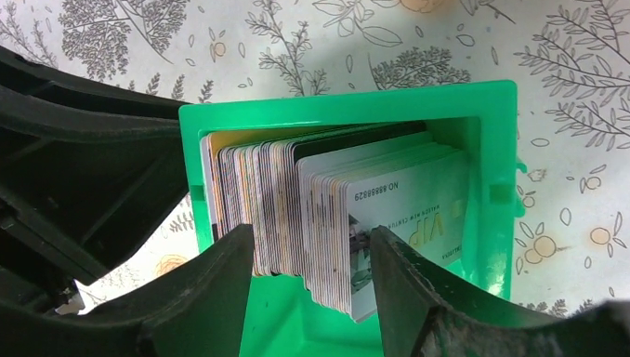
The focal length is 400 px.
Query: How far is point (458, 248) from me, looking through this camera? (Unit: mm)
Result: Around 162 mm.
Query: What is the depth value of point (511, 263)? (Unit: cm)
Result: It's roughly 13.3 cm from the lens.
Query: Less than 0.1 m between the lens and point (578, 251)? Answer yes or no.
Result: no
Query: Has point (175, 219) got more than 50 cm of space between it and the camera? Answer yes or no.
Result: no
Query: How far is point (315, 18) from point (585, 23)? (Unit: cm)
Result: Approximately 12.3 cm.
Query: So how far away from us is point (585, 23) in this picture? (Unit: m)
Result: It's roughly 0.173 m from the lens.
